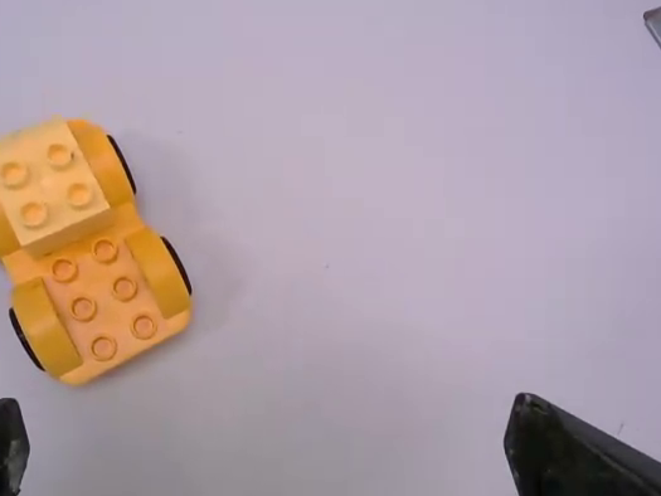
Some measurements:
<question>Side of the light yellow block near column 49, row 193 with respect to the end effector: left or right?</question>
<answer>Left.</answer>
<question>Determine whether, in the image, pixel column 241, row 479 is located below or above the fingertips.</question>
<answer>Below.</answer>
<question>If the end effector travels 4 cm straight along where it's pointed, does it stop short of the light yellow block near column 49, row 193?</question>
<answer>Yep.</answer>
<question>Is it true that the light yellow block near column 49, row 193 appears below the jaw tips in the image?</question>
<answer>Nope.</answer>
